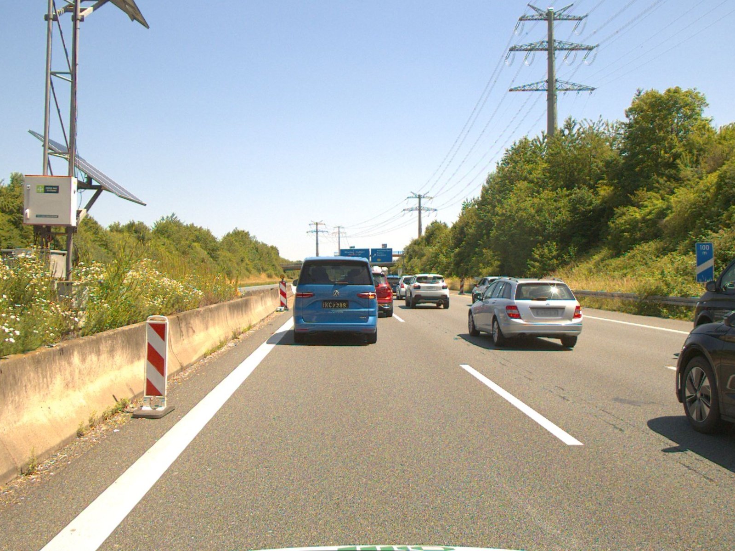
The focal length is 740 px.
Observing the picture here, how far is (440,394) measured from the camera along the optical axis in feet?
31.2

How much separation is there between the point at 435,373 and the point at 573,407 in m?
3.20

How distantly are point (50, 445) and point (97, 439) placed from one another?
689 millimetres

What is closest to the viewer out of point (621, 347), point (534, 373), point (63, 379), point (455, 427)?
point (63, 379)

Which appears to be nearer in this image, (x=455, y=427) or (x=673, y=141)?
(x=455, y=427)

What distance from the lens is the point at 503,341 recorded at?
16.0 m

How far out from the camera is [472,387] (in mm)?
10122

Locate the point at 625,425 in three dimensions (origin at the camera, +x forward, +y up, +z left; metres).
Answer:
(7.70, -1.47, -2.67)

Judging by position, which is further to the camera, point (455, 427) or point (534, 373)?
point (534, 373)

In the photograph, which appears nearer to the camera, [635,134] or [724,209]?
[724,209]

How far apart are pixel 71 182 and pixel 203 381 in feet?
10.3

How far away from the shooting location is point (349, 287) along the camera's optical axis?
52.4 ft

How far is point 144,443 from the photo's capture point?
308 inches

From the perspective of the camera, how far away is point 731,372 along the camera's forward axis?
22.3ft

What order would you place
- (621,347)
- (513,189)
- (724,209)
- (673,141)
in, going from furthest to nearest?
(513,189) > (673,141) > (724,209) > (621,347)

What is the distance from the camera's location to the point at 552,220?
5964cm

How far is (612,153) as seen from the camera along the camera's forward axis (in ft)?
199

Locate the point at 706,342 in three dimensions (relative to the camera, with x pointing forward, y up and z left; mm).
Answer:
(7312, -627, -3313)

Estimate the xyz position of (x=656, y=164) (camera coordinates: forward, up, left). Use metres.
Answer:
(54.75, 7.81, -21.19)

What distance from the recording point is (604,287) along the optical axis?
3730cm

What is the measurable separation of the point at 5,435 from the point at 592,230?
5600cm

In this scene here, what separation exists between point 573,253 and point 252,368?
48.6 metres

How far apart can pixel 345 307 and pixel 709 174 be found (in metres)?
35.8
